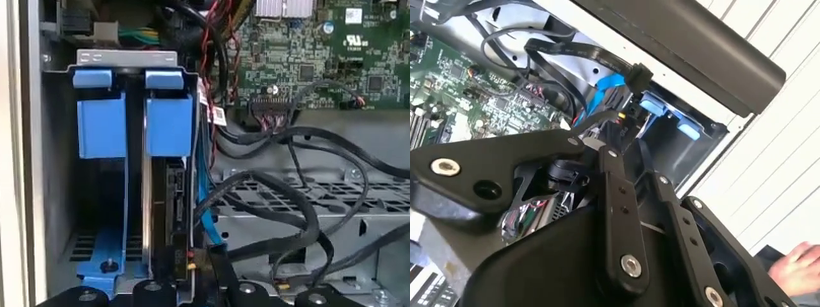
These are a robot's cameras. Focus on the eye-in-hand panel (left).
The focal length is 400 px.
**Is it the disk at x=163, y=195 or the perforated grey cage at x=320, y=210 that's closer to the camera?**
the disk

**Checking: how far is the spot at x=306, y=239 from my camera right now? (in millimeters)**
251 mm

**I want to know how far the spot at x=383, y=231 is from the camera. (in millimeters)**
269 mm

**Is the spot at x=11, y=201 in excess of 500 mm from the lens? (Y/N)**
N

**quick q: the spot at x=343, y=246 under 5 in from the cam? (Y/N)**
N

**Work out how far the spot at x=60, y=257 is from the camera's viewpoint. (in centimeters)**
21.9 cm

